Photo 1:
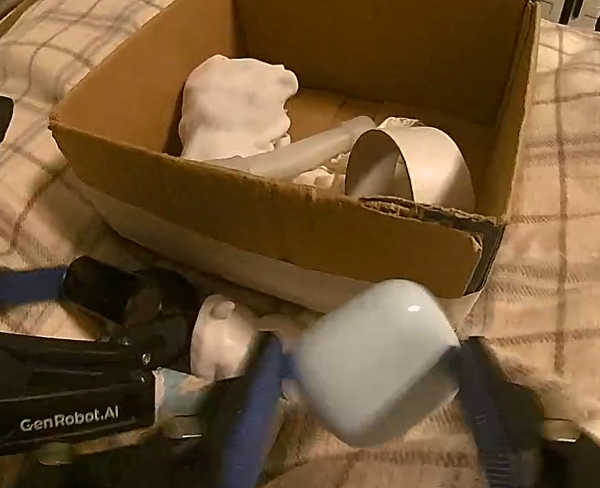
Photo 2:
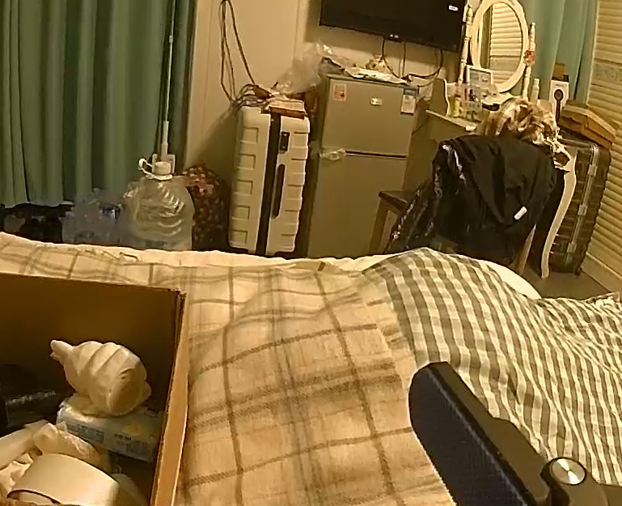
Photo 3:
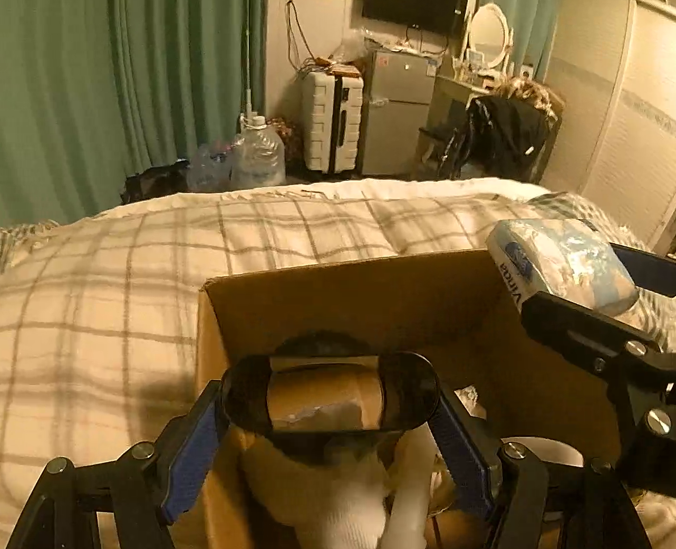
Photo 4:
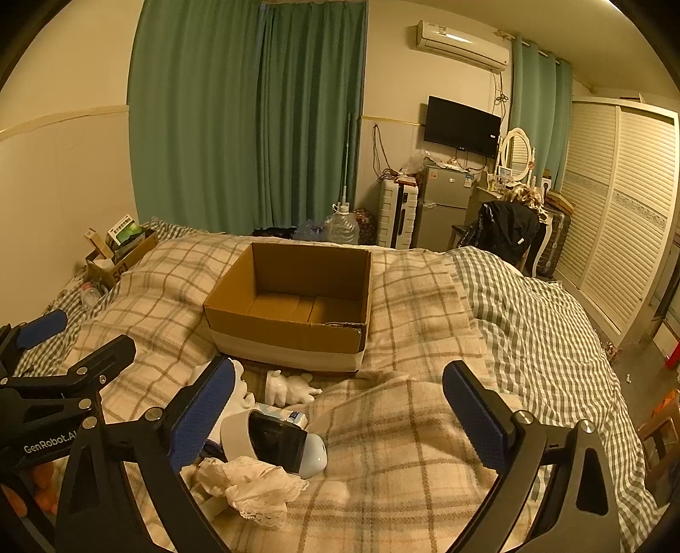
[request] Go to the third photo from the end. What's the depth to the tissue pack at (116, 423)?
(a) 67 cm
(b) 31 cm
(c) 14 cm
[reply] (b)
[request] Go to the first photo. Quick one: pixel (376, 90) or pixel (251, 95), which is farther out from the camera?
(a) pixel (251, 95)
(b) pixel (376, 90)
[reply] (b)
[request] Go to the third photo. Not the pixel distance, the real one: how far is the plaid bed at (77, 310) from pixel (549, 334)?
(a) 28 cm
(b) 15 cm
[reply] (a)
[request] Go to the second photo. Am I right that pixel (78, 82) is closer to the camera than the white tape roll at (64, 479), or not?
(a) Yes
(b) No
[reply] (b)
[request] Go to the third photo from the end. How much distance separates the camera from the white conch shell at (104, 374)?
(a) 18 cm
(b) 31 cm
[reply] (b)
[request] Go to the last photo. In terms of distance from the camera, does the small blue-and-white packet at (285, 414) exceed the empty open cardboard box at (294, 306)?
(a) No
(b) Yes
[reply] (a)
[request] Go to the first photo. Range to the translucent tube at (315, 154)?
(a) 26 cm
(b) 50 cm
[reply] (a)
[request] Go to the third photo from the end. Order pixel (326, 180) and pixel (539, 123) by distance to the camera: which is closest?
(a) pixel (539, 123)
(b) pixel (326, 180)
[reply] (a)
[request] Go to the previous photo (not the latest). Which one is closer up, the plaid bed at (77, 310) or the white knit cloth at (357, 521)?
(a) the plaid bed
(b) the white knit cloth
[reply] (b)
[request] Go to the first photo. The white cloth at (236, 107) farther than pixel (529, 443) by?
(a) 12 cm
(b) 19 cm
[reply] (b)
